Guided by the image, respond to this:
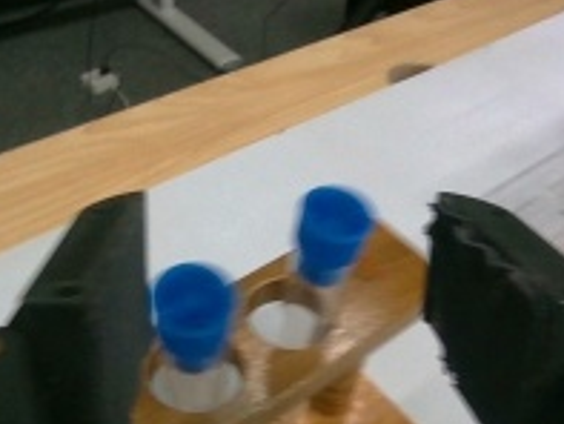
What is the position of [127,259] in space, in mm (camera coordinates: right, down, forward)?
(-23, 7, 89)

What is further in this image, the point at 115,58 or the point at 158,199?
the point at 115,58

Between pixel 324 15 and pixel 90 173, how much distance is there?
1.696m

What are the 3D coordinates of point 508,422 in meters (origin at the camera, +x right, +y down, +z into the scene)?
(0.028, 0.026, 0.079)

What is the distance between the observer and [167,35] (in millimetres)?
1755

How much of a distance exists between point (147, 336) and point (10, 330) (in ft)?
0.144

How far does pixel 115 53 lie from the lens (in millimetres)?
1659

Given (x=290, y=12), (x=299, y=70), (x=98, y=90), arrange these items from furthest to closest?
(x=290, y=12)
(x=98, y=90)
(x=299, y=70)

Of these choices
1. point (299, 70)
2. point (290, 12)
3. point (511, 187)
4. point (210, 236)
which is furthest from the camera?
point (290, 12)

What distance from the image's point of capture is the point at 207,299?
0.116 m

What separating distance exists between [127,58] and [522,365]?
167.9 cm

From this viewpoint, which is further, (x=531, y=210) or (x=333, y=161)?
(x=333, y=161)

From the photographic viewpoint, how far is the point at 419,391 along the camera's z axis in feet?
0.816

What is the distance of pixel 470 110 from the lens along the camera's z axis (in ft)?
1.341

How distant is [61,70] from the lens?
1.572 m

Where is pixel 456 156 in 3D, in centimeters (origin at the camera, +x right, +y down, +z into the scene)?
(10.0, -3.2, 37.0)

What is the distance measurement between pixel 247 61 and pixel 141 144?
1350 mm

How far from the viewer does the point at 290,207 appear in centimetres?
32.2

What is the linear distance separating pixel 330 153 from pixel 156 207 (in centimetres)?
10.8

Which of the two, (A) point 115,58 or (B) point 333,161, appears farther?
(A) point 115,58

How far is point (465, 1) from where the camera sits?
584 millimetres

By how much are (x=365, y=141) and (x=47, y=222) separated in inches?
7.31

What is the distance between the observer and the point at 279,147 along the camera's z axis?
0.360 meters
